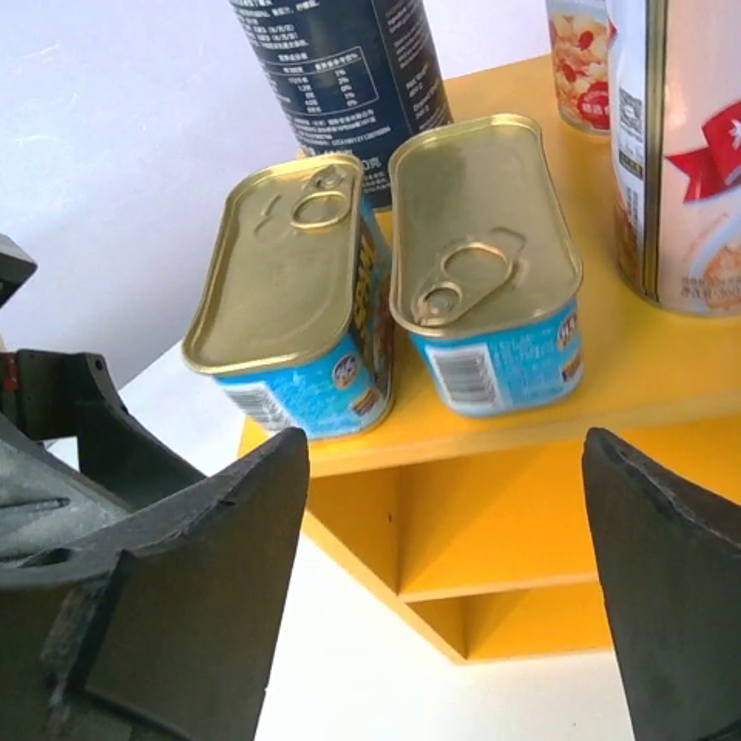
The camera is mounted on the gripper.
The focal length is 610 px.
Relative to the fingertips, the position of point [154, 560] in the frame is lower.
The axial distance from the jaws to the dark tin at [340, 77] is 0.154 m.
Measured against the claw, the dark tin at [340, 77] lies left.
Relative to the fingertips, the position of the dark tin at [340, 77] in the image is higher.
